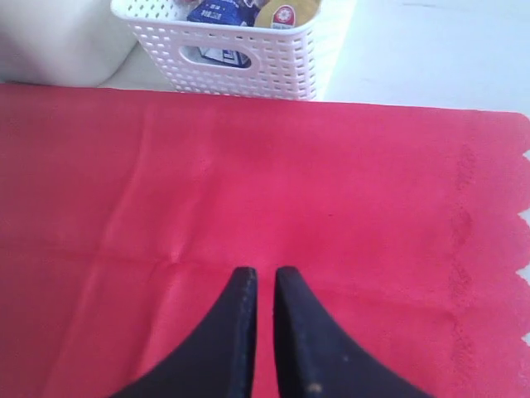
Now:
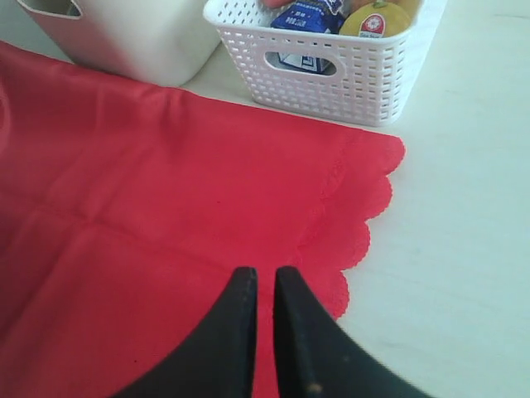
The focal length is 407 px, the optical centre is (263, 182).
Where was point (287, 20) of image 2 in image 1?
[203, 13]
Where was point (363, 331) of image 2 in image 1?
hidden
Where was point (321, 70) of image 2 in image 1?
[242, 64]
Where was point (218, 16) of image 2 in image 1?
[128, 11]
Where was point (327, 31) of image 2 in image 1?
[243, 23]
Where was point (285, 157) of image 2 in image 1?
[210, 152]
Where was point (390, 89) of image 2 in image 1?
[305, 80]
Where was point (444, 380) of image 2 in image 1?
hidden
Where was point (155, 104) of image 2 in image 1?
[71, 105]
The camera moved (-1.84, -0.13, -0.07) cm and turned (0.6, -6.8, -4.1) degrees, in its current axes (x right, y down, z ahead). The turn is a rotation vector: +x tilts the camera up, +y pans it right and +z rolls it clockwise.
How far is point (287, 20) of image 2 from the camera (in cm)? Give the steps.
Match in image 1: (203, 13)
Lens distortion: small
With the camera's turn undone = (203, 13) rotated by (-0.6, 6.8, 4.1) degrees = (264, 17)
Disparity in x = 264 - 287 = -23 px
Pixels from centre = 264 - 263 = 1 px
Depth = (focal length * move right - pixels from centre * move ahead) / disparity = (407 * (-1.84) - 1 * (-0.07)) / (-23) = (-748.88 - (-0.07)) / (-23) = -748.81 / (-23) = 32.6 cm
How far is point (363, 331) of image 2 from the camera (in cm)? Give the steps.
Match in image 1: hidden, so can't triangulate
Depth by eye ~ 23.5 cm
